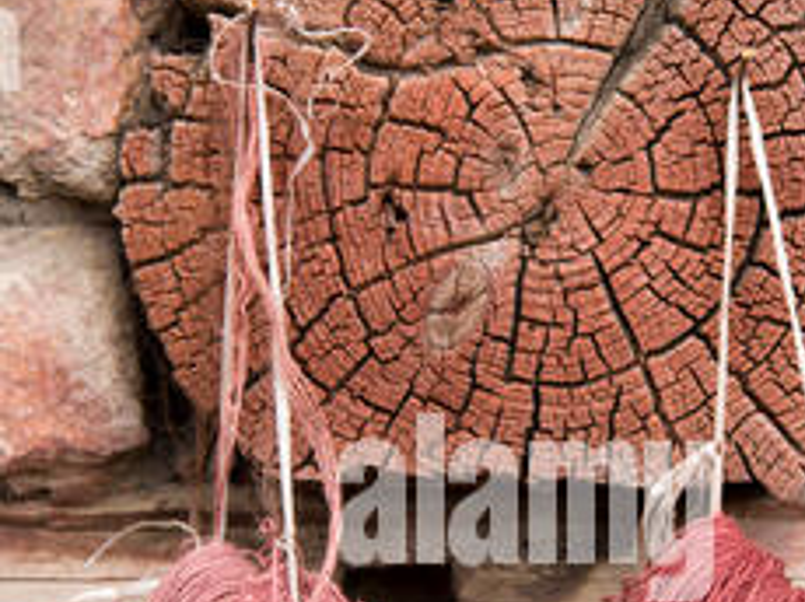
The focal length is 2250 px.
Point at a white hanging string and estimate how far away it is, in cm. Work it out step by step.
Pixel: (274, 355)
Endpoints: (253, 19), (295, 600)
Span in pixels = sqrt((295 - 253)^2 + (600 - 19)^2) = 583 px
Physical span: about 19.7 cm
Depth = focal length * physical span / span in pixels = 2250 * 19.7 / 583 = 76.0 cm
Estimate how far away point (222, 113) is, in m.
0.785
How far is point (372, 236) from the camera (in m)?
0.781
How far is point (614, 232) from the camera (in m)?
0.786
